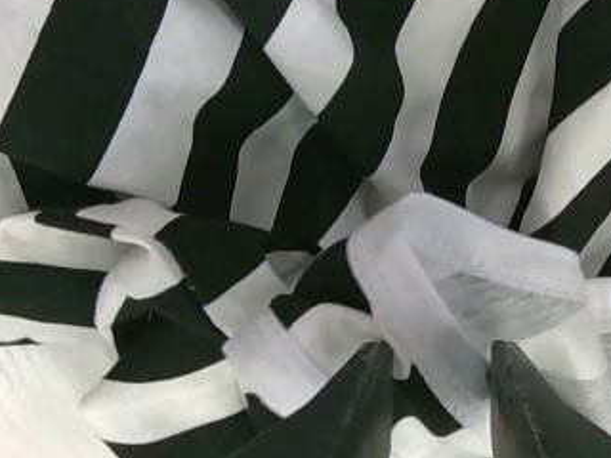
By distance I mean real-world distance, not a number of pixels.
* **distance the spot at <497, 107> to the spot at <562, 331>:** 0.070 m.
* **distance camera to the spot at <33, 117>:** 0.159 m.
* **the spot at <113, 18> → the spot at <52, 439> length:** 0.137 m.
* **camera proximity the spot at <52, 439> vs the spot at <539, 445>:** The spot at <539, 445>.
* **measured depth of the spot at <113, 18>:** 0.158 m.
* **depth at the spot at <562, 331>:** 0.160 m.
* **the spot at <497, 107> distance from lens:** 0.201 m.
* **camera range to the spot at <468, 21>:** 0.190 m.
